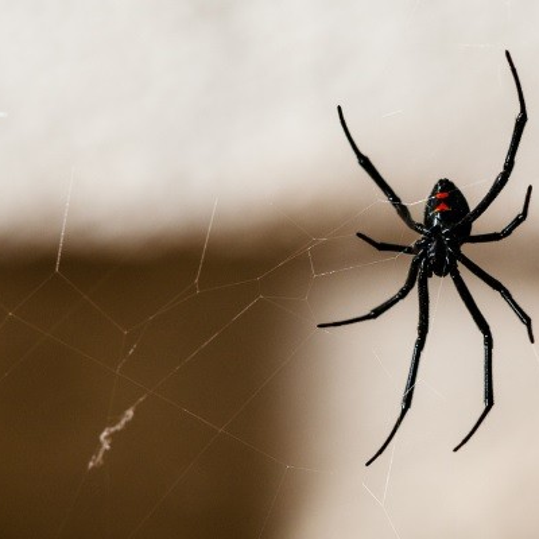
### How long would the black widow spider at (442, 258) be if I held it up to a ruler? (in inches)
1.6 inches

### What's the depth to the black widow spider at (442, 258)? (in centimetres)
6.3 centimetres

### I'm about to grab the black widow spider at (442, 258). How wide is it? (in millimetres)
17 millimetres

